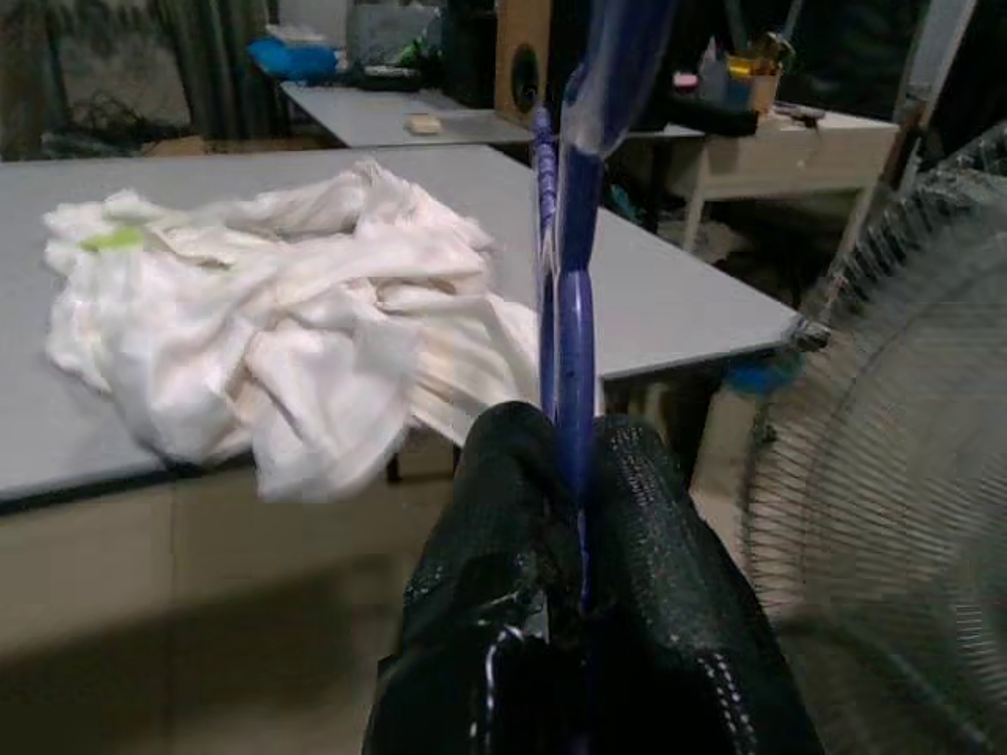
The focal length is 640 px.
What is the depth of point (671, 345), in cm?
46.2
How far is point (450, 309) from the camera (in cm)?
38.2
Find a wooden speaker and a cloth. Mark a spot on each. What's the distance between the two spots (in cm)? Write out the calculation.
Wooden speaker: at (526, 85), depth ~ 113.9 cm
Cloth: at (302, 323), depth ~ 36.8 cm
Offset across the image ~ 50.8 cm
Depth offset = 113.9 - 36.8 = 77.1 cm
Total distance = sqrt(offset across the image**2 + depth offset**2) = sqrt(50.8**2 + 77.1**2) = 92.3 cm
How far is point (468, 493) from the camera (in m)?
0.07
